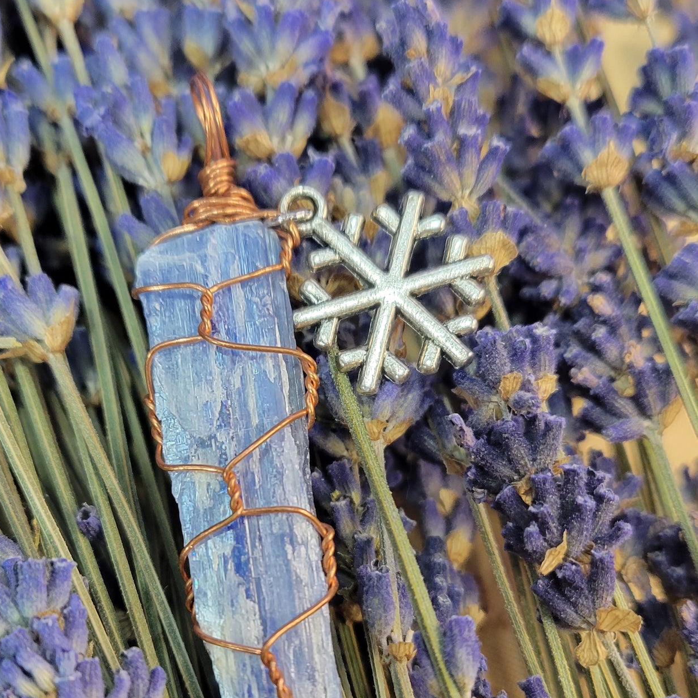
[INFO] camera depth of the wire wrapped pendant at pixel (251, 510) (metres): 0.121
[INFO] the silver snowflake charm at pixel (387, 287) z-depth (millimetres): 131
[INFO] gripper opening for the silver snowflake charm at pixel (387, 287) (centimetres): 1.5
